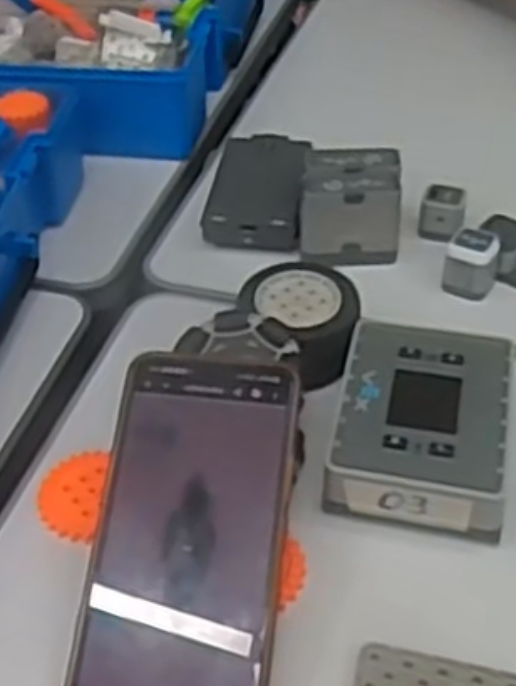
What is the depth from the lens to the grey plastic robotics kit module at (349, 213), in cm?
60.3
